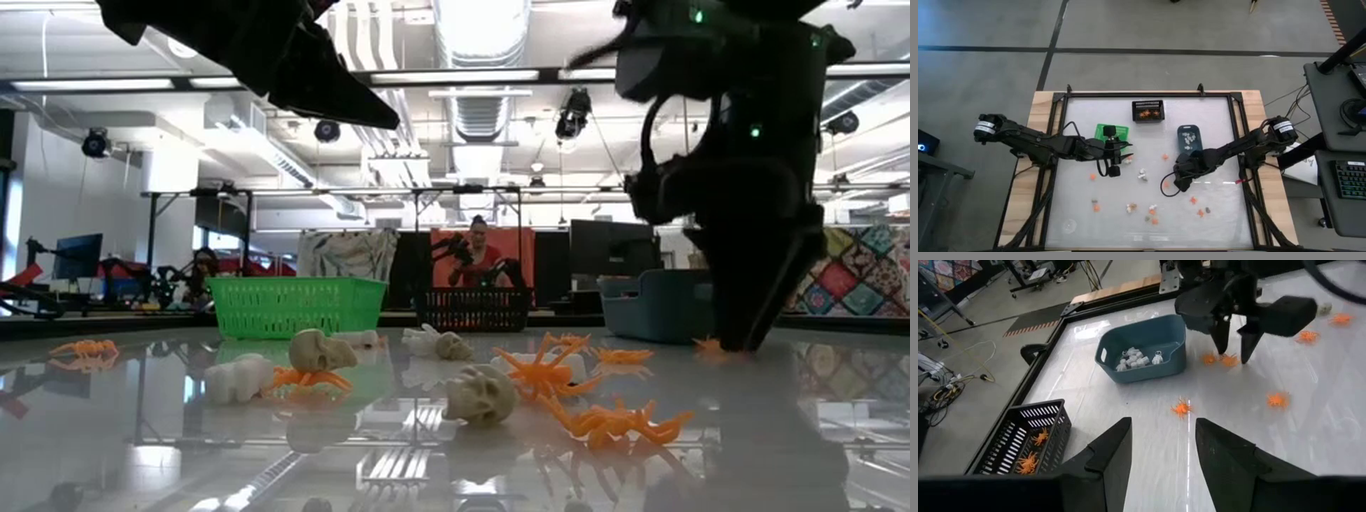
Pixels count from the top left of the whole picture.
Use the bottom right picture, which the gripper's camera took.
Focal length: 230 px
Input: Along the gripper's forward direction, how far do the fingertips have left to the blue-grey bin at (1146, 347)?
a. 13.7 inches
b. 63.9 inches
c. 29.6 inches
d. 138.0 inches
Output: a.
